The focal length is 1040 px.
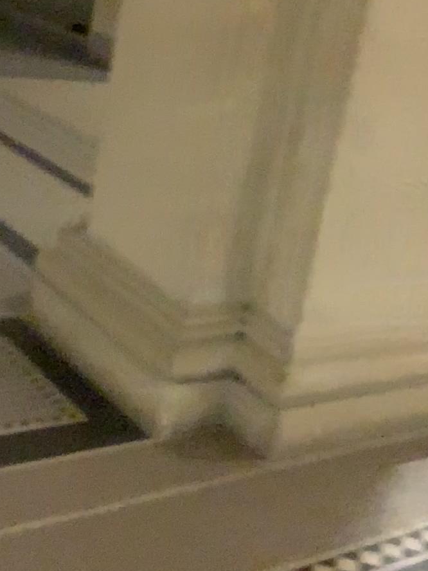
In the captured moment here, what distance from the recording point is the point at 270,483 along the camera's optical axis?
7.64 ft

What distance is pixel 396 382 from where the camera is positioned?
8.65 feet

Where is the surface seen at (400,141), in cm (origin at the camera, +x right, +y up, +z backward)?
(45, 34, -245)

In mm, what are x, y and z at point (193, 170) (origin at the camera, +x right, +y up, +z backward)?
(-49, 271, -2423)

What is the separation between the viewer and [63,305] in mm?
2736

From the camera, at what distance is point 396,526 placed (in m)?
2.24

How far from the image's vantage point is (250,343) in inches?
98.4

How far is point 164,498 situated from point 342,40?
1.06m

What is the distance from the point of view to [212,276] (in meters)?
2.49

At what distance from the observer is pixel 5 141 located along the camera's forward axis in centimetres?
485

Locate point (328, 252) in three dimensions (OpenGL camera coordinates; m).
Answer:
(0.27, 0.08, -2.45)

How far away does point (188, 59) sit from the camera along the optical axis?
238 cm

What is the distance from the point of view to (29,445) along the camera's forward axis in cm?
231
